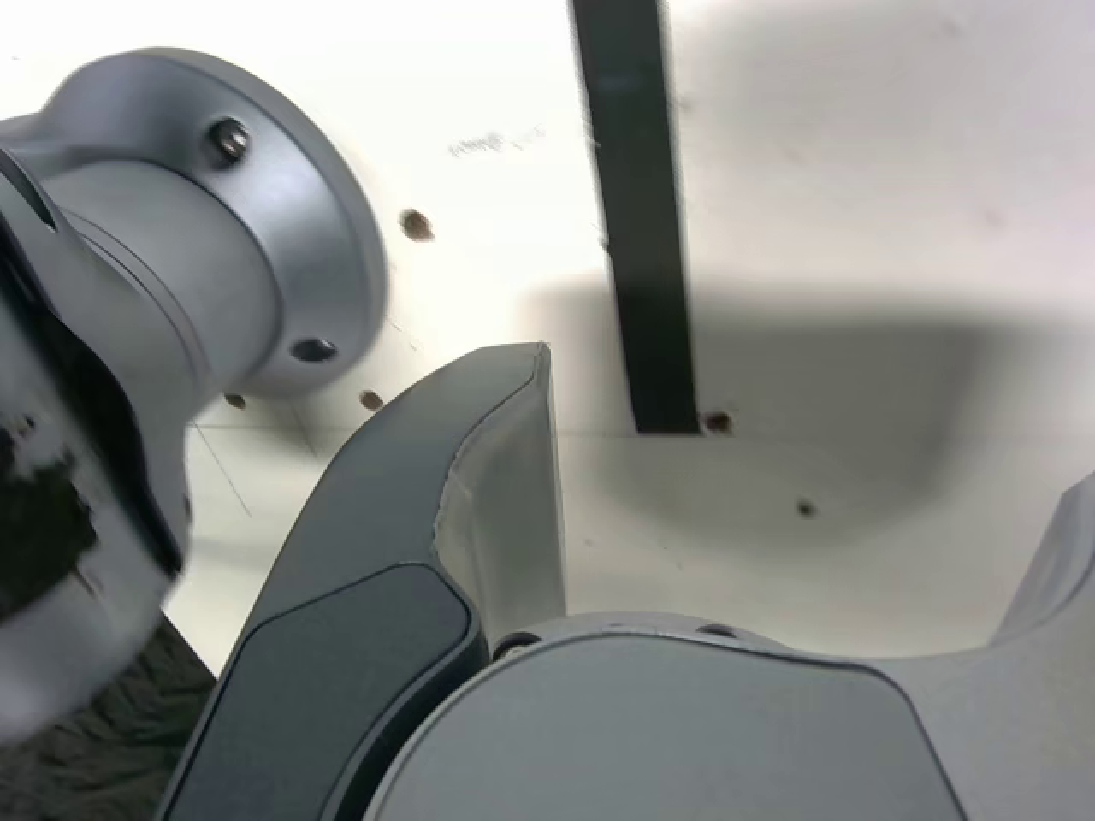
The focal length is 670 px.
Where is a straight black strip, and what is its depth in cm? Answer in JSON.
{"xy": [618, 29], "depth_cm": 14.4}
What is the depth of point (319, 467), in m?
0.26
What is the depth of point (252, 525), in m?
0.30
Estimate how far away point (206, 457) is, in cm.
27.6
